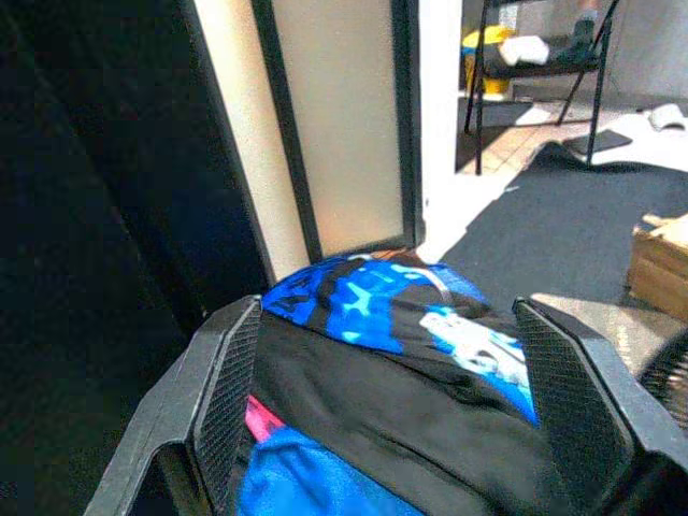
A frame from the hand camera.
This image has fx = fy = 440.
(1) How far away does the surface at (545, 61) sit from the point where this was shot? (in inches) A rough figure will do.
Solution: ~53 inches.
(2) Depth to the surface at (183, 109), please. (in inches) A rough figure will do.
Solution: ~16 inches.
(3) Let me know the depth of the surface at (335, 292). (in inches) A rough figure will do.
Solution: ~14 inches.
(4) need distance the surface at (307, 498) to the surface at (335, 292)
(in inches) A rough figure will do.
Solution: ~6 inches.
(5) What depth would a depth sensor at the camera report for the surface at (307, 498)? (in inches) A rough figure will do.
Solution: ~9 inches.
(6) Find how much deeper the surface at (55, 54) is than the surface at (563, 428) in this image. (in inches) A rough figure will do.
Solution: ~9 inches.
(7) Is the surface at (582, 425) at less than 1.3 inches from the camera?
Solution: No.
